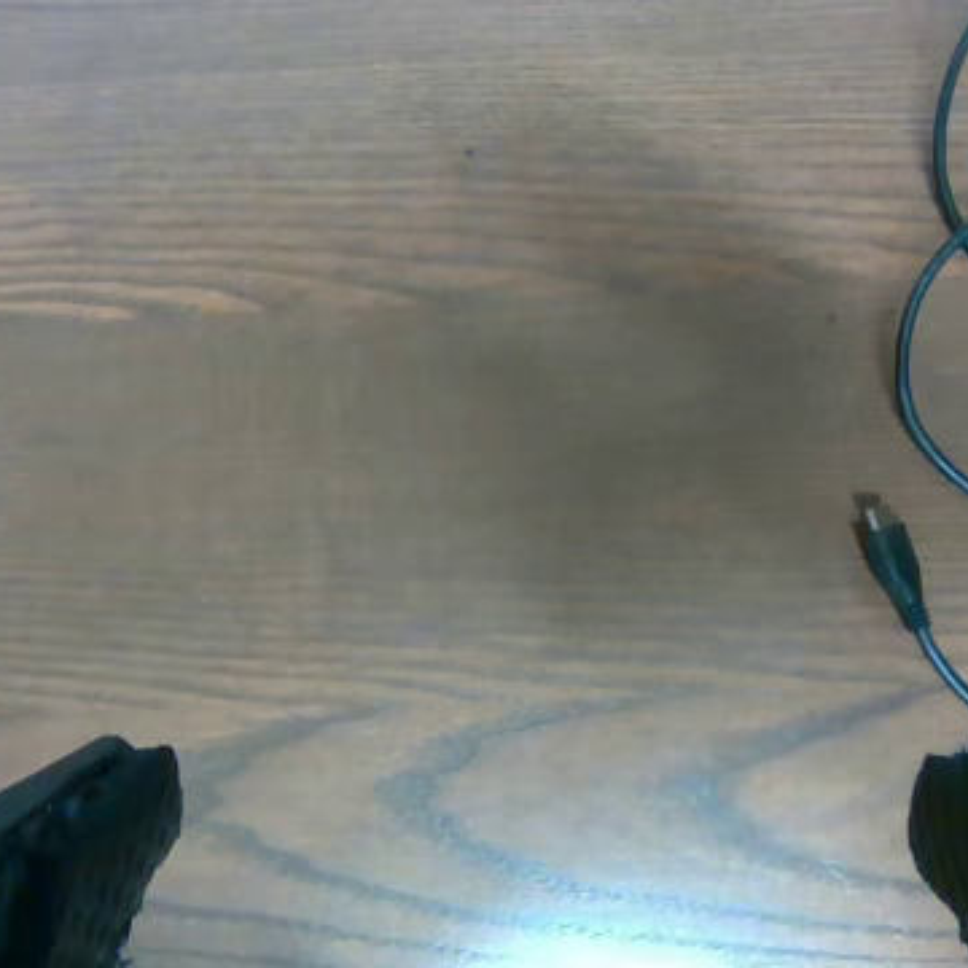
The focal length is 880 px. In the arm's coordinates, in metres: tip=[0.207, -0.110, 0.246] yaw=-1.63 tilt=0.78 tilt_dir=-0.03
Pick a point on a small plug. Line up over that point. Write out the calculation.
Small plug: pixel (888, 549)
Going straight down, the gripper lands at: (569, 782)
Offset right in the image ≈ 0.128 m
Offset up in the image ≈ 0.090 m
Image right, in the arm's axes = (cos(yaw), sin(yaw)) = (cos(-1.63), sin(-1.63)) = (-0.059, -0.998)
Image up, in the arm's axes = (-sin(yaw), cos(yaw)) = (0.998, -0.059)
Move = offset right × image right + offset up × image up = 0.128 × (-0.059, -0.998) + 0.090 × (0.998, -0.059) = (0.082, -0.133) m
New position = tip + move = (0.207, -0.110) + (0.082, -0.133) = (0.289, -0.243) m
Distance to move = √(0.082² + (-0.133)²) = 0.156 m
Lined up before moving (within 0.02 m)? 0.156 ≥ 0.02, so no
